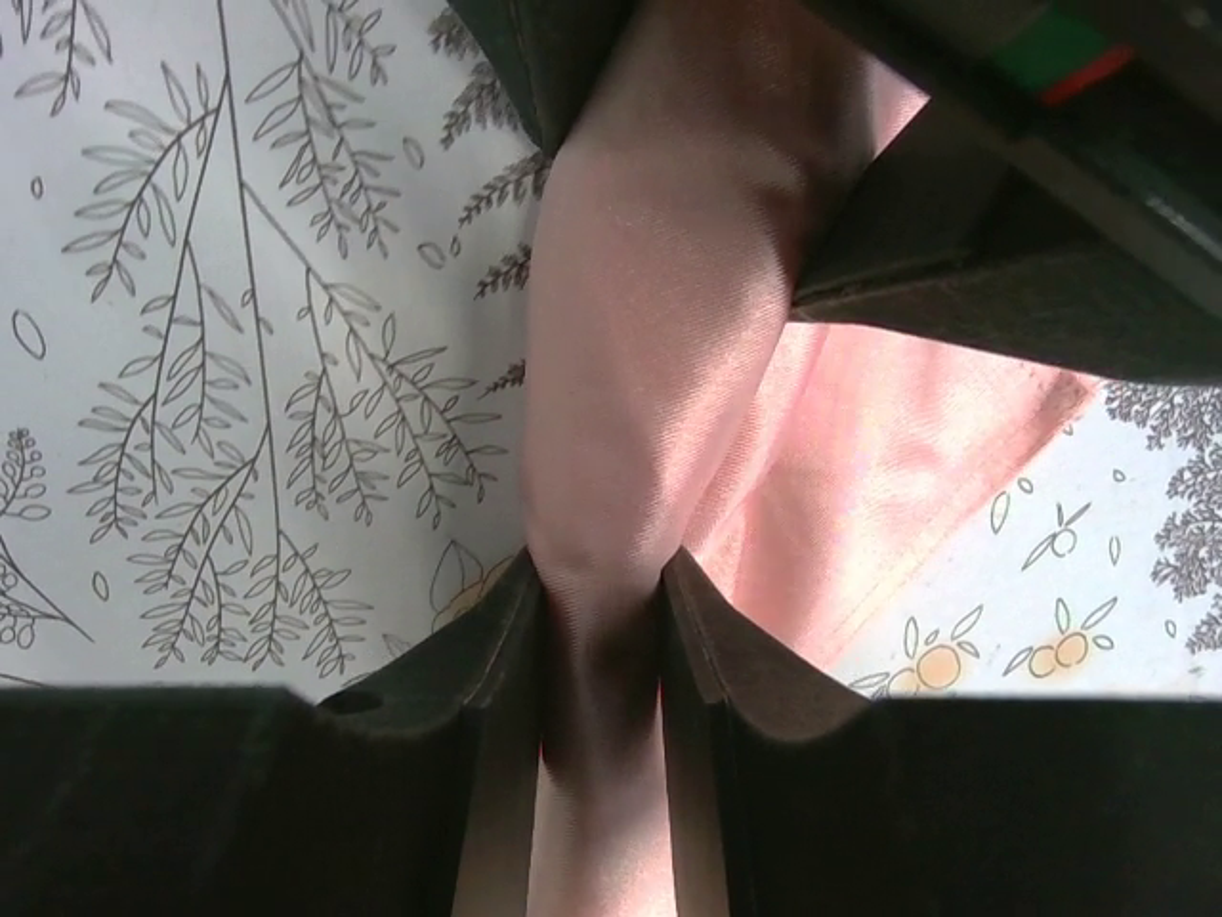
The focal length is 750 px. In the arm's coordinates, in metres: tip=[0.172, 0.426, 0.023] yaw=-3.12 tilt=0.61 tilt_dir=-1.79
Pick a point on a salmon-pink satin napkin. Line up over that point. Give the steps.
Salmon-pink satin napkin: pixel (812, 457)
Where the gripper would land: (604, 563)
Gap right in the image ≈ 0.043 m
Gap up in the image ≈ 0.019 m
Image right, in the arm's axes = (cos(yaw), sin(yaw)) = (cos(-3.12), sin(-3.12)) = (-1.000, -0.022)
Image up, in the arm's axes = (-sin(yaw), cos(yaw)) = (0.022, -1.000)
Move = gap right · image right + gap up · image up = 0.043 · (-1.000, -0.022) + 0.019 · (0.022, -1.000) = (-0.043, -0.020) m
Goal = tip + move = (0.172, 0.426) + (-0.043, -0.020) = (0.129, 0.406) m
Length of the move = √((-0.043)² + (-0.020)²) = 0.047 m
Lined up to begin with (within 0.02 m)? 0.047 ≥ 0.02, so no
